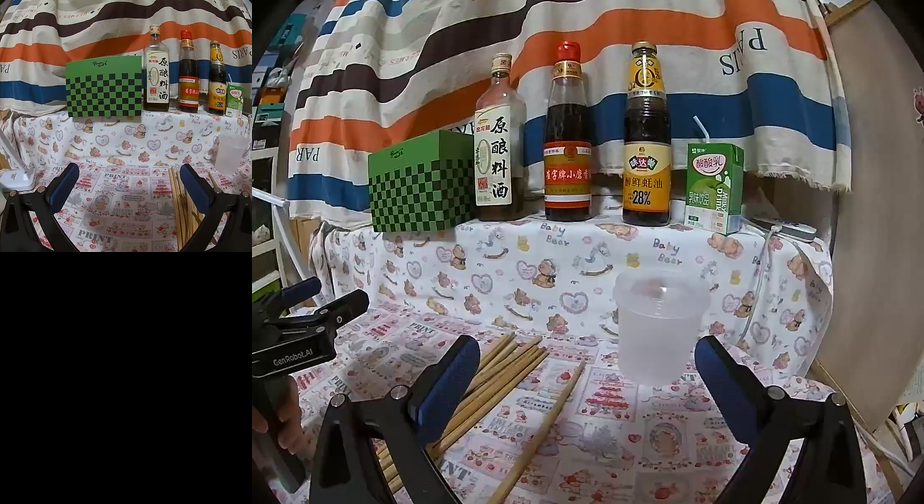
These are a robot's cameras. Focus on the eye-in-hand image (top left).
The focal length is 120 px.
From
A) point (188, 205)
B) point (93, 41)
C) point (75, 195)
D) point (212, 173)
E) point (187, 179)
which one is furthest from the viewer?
point (93, 41)

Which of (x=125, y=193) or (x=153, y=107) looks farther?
(x=153, y=107)

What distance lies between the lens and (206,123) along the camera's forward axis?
27.4cm

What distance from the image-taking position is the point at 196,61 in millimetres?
267

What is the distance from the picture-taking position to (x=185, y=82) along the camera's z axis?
0.933ft

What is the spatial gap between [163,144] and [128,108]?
0.444 feet

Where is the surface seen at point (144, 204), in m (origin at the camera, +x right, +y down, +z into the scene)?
(0.035, 0.147, 0.185)

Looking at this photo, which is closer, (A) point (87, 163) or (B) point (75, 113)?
(B) point (75, 113)

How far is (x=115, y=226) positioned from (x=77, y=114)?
24.6 centimetres

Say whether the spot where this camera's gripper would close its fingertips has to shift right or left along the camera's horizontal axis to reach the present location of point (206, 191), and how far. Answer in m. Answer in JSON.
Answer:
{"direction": "right", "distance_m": 0.051}

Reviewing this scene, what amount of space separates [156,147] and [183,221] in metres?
0.199

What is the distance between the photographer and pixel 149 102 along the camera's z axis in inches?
11.94

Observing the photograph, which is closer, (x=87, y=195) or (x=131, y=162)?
(x=87, y=195)

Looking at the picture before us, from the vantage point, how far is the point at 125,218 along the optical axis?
15.5cm

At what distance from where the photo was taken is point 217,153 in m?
0.269

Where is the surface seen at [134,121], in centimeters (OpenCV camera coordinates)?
(2.1, -1.1, 28.4)

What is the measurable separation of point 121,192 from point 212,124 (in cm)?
29.7

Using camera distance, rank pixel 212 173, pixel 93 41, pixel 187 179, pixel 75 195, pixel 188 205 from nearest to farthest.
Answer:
pixel 187 179
pixel 188 205
pixel 75 195
pixel 212 173
pixel 93 41

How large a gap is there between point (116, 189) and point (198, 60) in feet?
1.418

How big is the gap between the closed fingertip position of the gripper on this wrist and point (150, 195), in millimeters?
137

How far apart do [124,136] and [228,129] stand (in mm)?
327

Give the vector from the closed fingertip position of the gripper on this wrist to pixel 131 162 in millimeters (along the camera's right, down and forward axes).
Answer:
(13, 62, 189)

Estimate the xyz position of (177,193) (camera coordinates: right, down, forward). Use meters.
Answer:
(0.107, 0.140, 0.202)

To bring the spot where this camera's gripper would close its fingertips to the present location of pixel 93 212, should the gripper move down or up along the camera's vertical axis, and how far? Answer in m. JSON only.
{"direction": "down", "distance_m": 0.114}

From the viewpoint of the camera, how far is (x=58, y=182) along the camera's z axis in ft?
0.234

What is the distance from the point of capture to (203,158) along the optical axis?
12.02 inches

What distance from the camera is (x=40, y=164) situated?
34.5 centimetres
